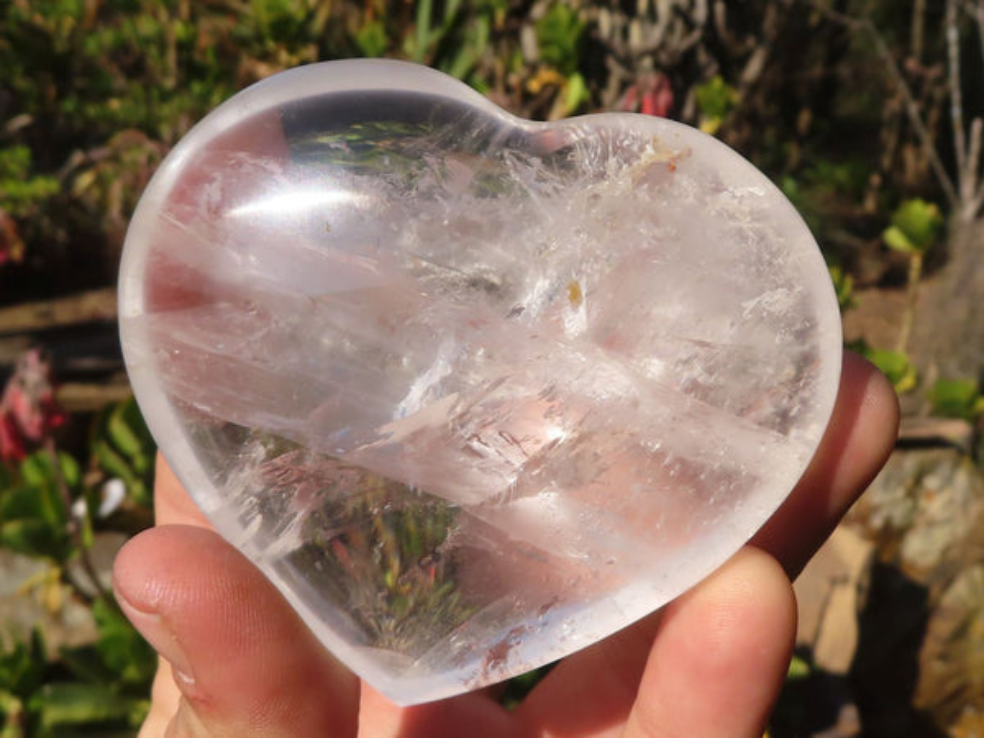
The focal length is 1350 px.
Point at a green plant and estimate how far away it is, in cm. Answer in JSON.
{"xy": [914, 245], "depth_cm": 60.1}
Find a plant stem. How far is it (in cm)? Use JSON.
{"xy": [909, 302], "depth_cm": 64.5}
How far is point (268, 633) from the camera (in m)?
0.30
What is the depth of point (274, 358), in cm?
31.8
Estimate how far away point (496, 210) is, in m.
0.33
